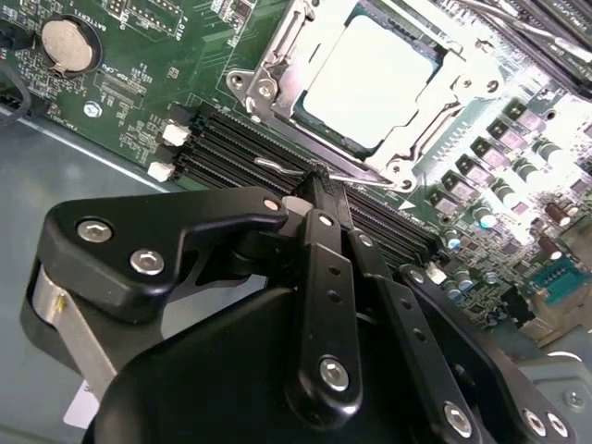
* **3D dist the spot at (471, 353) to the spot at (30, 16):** 8 inches
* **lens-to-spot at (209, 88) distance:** 6 inches
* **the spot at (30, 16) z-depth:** 6 inches
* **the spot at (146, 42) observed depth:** 6 inches
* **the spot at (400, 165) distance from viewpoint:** 7 inches
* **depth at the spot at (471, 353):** 4 inches
